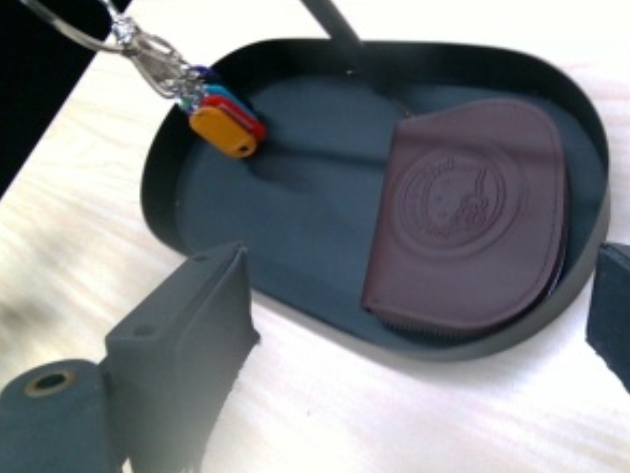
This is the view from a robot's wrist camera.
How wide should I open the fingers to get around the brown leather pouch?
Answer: 8.4 centimeters
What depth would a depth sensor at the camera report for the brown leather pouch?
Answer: 19.5 centimeters
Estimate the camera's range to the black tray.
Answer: 28.7 centimeters
